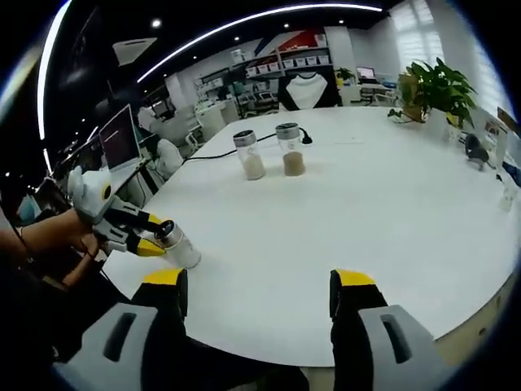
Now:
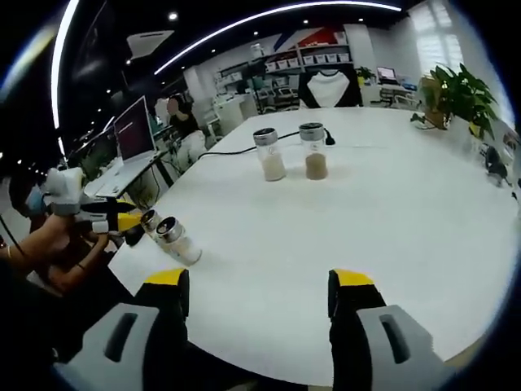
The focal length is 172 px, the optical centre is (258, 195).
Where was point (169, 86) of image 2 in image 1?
[151, 94]
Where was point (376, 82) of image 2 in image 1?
[355, 82]
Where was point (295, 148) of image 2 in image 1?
[274, 148]
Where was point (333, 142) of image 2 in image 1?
[310, 141]
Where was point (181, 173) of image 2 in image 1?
[165, 180]
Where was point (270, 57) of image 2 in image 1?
[251, 62]
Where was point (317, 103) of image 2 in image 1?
[296, 106]
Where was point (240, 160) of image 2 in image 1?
[222, 163]
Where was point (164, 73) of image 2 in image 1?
[147, 81]
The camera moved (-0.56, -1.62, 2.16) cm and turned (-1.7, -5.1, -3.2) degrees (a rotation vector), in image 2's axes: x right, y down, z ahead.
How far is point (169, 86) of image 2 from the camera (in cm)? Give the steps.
Match in image 1: (151, 94)
Lens distortion: too large to triangulate
Depth ≈ 471.3 cm
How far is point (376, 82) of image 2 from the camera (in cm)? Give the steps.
Match in image 1: (355, 82)
Lens distortion: too large to triangulate
Depth ≈ 186.8 cm
